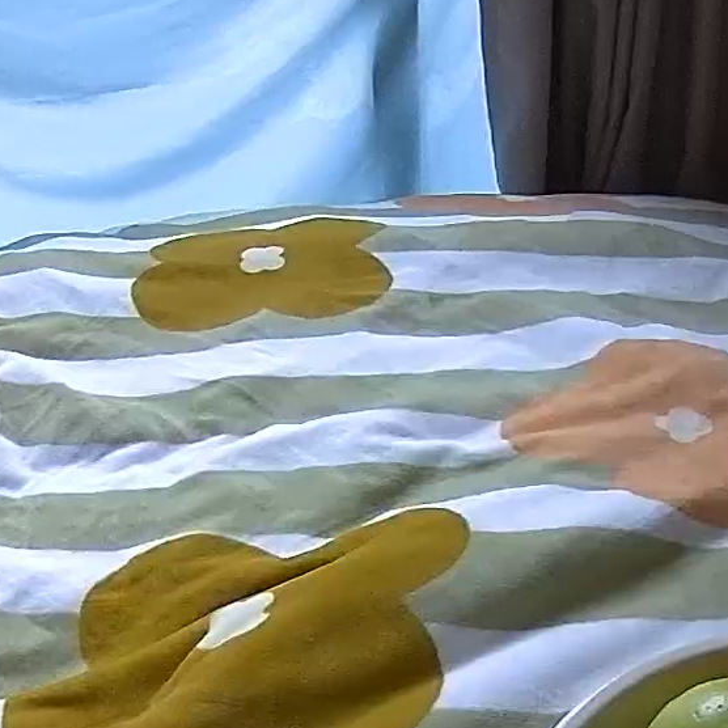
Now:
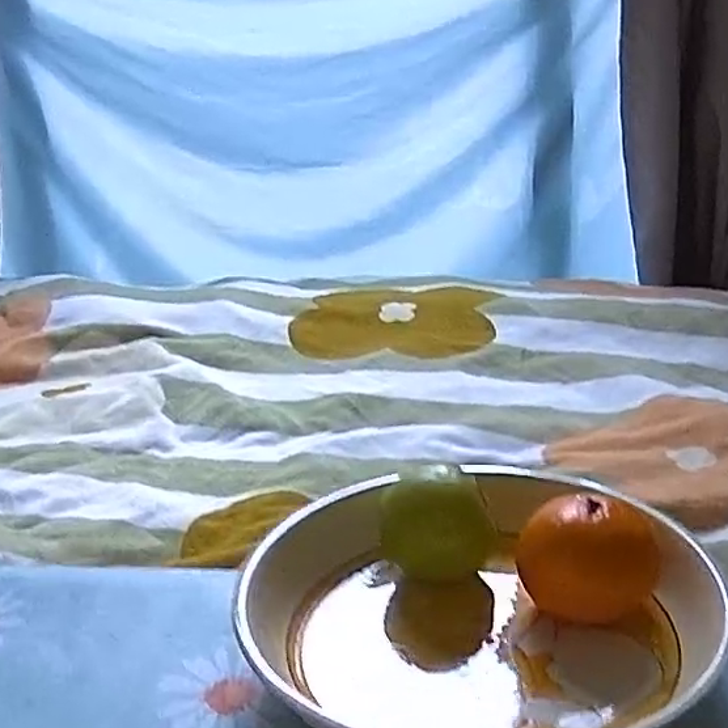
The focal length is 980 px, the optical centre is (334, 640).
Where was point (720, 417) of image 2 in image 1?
[697, 365]
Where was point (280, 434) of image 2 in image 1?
[161, 444]
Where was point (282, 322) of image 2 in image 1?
[121, 288]
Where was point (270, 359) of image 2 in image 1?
[119, 338]
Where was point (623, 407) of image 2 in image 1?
[575, 361]
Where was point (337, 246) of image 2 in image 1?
[148, 180]
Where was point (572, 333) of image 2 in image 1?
[481, 267]
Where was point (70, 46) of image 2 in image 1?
out of view
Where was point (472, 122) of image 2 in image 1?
[301, 23]
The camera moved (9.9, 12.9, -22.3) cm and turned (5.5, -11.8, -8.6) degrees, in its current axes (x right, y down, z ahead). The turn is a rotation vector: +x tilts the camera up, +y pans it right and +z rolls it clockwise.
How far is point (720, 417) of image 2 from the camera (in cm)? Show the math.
Match in image 1: (697, 365)
Lens distortion: too large to triangulate
Estimated depth ~ 94.5 cm
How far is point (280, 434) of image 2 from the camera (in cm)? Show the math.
Match in image 1: (161, 444)
Lens distortion: small
Without the rotation = (161, 444) rotated by (-5.5, 11.8, 8.6) degrees = (388, 534)
Disparity in x = 388 - 280 = 108 px
Pixels from centre = 388 - 334 = 54 px
Depth = (focal length * move right - pixels from centre * move ahead) / disparity = (980 * 9.9 - 54 * (-22.3)) / 108 = (9702 - (-1204.2)) / 108 = 10906.2 / 108 = 101.0 cm
